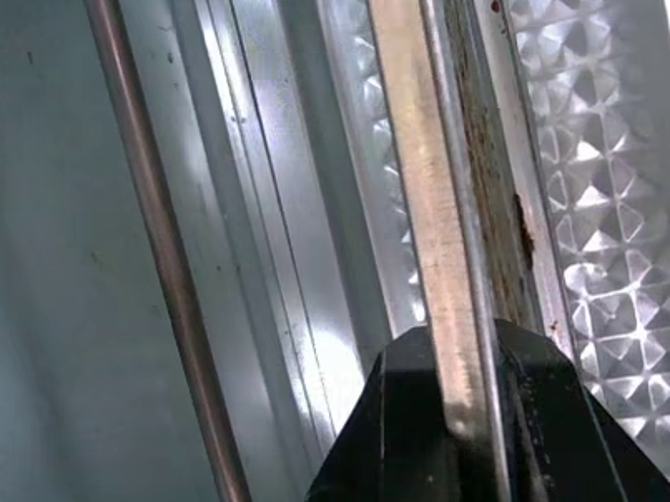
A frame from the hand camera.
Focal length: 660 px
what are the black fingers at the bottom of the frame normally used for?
They're used for gripping and holding objects.
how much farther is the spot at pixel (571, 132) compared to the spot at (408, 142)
~6.3 inches
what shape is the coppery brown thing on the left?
It's a long, straight, thin rod.
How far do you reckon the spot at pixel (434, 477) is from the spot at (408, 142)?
~1.3 inches
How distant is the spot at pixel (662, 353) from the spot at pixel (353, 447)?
~7.8 inches
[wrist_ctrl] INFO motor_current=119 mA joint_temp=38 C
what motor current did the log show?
The motor current was 119 mA.
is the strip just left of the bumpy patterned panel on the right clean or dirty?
It's dirty, with brown stains and grime along it.
